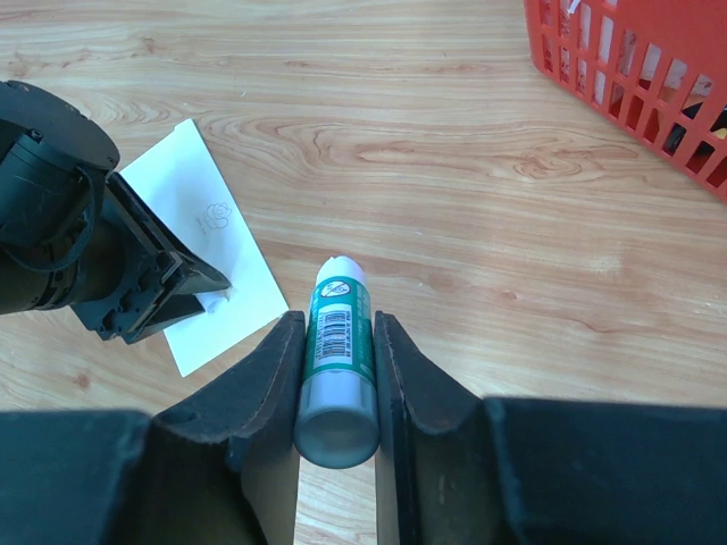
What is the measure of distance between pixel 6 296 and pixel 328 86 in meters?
0.306

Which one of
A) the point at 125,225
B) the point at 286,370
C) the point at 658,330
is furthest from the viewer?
the point at 658,330

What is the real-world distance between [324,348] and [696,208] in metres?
0.320

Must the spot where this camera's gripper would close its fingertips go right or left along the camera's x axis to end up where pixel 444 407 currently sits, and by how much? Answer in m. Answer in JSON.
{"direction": "right", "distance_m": 0.027}

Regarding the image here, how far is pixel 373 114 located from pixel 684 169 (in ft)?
0.754

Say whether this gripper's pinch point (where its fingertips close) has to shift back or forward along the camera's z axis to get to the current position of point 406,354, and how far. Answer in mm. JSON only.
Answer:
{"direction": "back", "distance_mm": 41}

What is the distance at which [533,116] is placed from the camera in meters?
0.378

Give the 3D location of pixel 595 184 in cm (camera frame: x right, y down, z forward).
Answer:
(16.5, -6.3, 35.5)

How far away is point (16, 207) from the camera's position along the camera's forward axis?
0.660 feet

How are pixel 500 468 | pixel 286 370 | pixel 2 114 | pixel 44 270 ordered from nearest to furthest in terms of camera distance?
pixel 500 468
pixel 286 370
pixel 2 114
pixel 44 270

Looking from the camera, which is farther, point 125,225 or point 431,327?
point 431,327

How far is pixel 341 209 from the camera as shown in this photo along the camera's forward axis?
0.401 metres

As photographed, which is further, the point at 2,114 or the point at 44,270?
the point at 44,270

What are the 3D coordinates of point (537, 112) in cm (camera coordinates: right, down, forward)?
(13.3, -12.2, 37.8)

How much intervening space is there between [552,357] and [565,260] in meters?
0.068

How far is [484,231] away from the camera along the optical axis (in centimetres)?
36.7

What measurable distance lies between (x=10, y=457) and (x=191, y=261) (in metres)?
0.346

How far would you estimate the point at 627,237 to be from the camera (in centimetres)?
34.1

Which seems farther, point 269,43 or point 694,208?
point 269,43

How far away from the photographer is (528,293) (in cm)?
34.8

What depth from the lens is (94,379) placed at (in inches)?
16.58

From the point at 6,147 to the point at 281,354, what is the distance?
164mm

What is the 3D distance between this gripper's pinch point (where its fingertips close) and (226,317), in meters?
0.273

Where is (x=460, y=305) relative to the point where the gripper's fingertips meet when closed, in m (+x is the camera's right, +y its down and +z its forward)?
(0.084, 0.007, 0.209)

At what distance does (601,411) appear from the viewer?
35 mm

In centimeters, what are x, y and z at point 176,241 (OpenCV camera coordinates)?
(-14.4, -2.4, 36.8)

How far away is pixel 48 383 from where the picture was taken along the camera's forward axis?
0.434 metres
